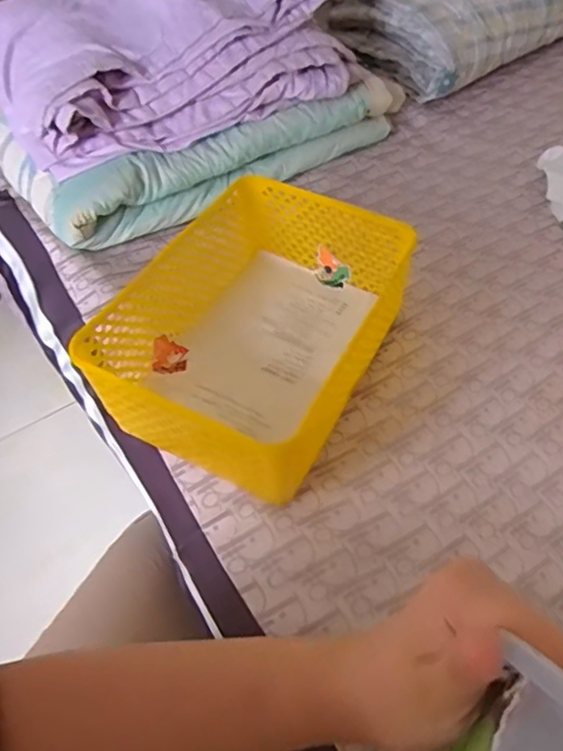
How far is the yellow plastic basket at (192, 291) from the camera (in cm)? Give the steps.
Edges: (311, 191), (165, 451)
Actual span: about 28.8 cm
Apparent span = sqrt((311 - 165)^2 + (451 - 191)^2) = 298 px
Focal length: about 590 px
Depth = focal length * actual span / apparent span = 590 * 28.8 / 298 = 57.0 cm
